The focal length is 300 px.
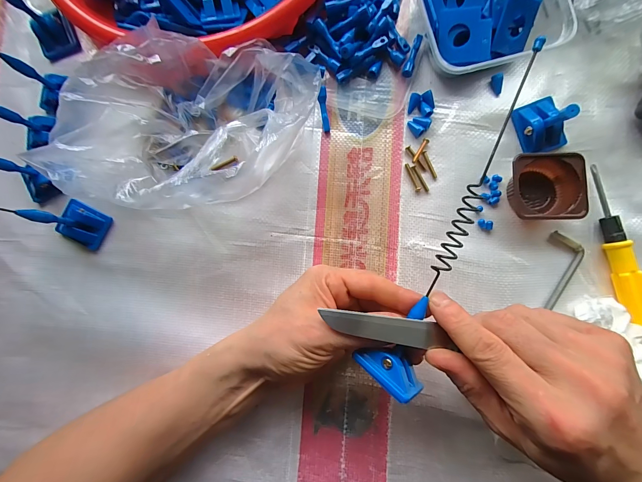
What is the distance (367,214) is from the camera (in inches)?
10.43

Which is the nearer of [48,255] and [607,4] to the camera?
[607,4]

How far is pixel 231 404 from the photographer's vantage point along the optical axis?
0.712ft

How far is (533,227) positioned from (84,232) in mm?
404

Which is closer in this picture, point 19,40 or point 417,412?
point 417,412

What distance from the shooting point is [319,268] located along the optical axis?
0.225 metres

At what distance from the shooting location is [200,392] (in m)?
0.213

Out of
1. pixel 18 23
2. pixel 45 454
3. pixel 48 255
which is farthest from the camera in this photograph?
pixel 18 23

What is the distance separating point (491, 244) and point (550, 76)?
0.516ft

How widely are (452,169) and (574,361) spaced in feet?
0.555

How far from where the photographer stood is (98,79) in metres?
0.226

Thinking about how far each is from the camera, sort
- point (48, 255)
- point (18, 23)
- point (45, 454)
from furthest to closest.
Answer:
1. point (18, 23)
2. point (48, 255)
3. point (45, 454)

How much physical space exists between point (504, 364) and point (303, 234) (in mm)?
174

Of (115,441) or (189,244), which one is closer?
(115,441)

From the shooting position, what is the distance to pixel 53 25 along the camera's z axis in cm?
28.6

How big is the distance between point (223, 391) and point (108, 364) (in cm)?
14.1

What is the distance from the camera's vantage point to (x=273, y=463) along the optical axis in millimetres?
255

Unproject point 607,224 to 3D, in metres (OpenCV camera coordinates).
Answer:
(0.237, -0.013, 0.244)

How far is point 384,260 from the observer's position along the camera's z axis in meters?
0.261

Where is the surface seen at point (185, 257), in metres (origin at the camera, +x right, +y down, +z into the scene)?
(-0.126, 0.016, 0.274)

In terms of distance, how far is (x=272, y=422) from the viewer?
259mm

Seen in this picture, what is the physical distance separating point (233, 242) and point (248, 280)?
37 millimetres

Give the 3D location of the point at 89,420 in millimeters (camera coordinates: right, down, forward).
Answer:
(-173, 134, 221)
